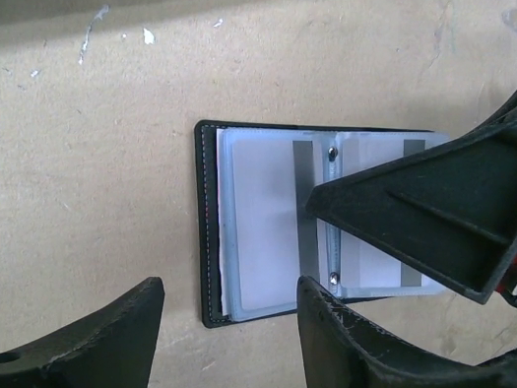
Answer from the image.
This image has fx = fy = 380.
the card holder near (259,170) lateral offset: right: 1.3 cm
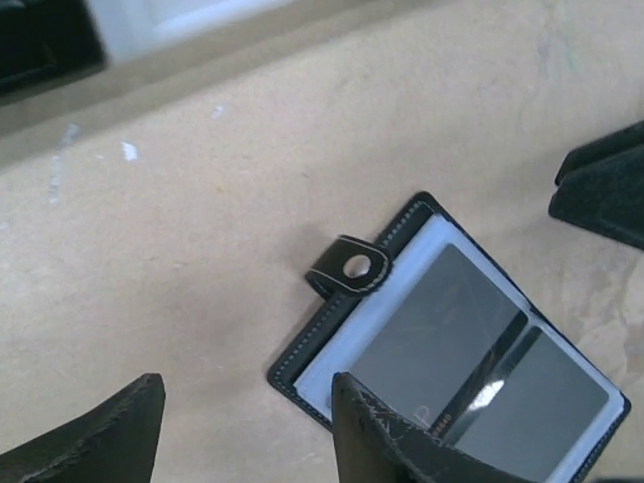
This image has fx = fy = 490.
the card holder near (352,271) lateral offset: right: 3.7 cm
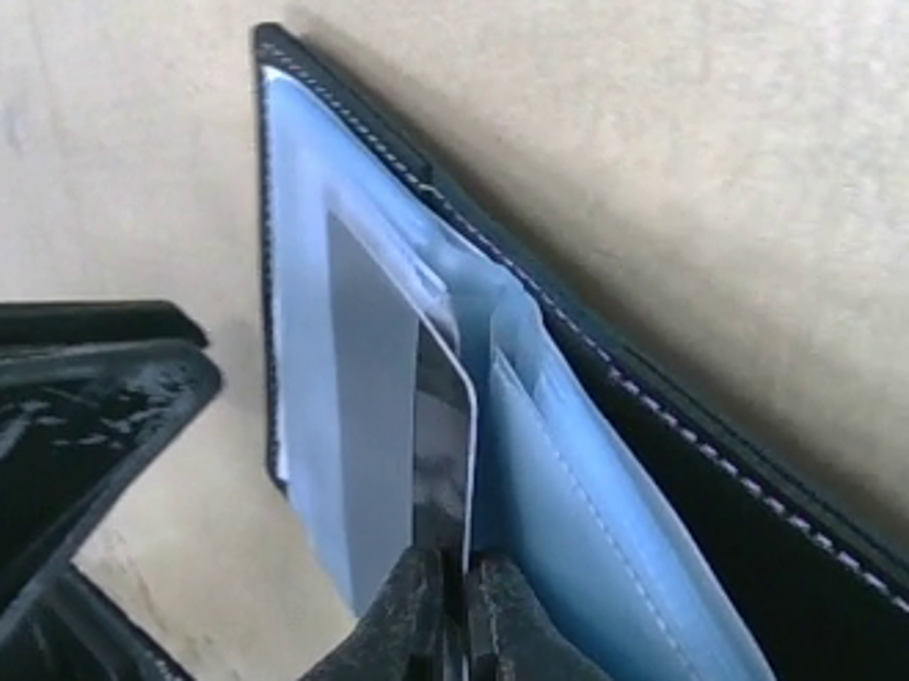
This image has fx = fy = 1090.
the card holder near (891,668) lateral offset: right: 4.3 cm
